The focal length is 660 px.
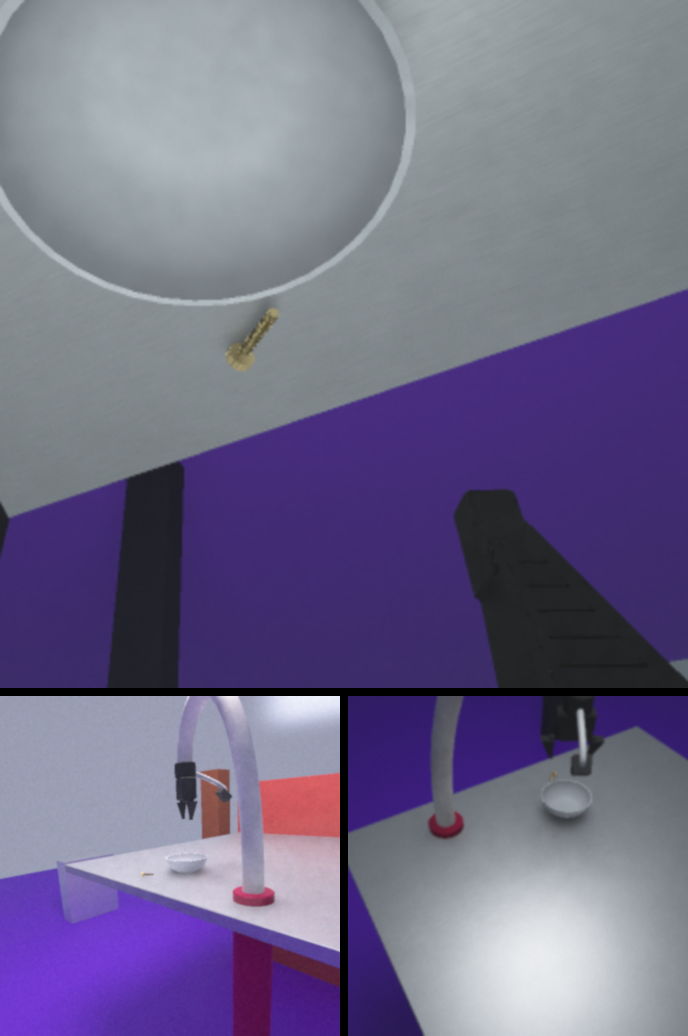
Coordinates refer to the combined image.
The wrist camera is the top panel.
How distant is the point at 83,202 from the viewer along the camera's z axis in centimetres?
22.9

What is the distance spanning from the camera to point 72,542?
2294 millimetres

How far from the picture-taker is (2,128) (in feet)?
0.62

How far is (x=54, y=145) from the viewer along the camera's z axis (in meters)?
0.21

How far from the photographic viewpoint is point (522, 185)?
0.938ft

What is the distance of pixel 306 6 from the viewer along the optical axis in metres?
0.20

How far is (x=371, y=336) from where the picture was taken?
1.135 feet

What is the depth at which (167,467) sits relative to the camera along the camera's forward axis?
191.7cm
